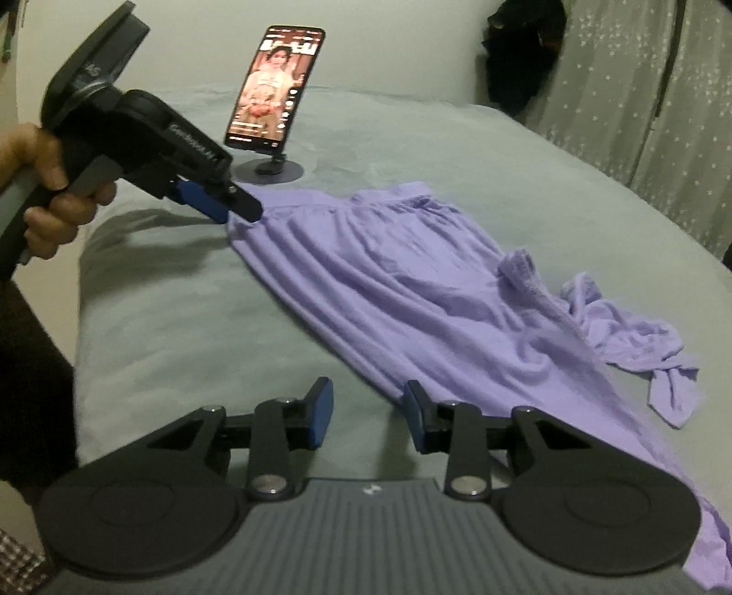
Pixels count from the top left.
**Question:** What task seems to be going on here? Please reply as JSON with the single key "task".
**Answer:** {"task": "spreading out or folding a piece of clothing with hand-held grippers"}

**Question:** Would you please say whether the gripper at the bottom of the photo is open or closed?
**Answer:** It is open.

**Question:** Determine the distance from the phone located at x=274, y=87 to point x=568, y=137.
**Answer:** Around 241.5 centimeters

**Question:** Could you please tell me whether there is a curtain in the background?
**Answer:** Yes, there is a patterned curtain in the background on the right.

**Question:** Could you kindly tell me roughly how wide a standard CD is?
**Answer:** A standard CD is about 12 centimetres across.

